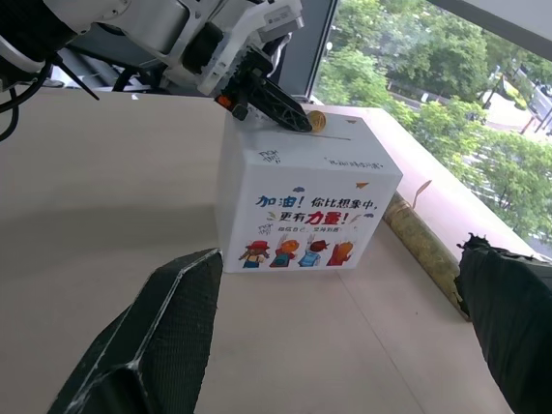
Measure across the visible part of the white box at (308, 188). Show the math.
Physical size ≈ 17.1 cm
Edge pixels: (308, 133), (308, 268)
Size in pixels = 268 − 133 = 135 px
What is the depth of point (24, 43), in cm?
30.7
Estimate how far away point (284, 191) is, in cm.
41.1
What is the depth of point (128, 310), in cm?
6.7
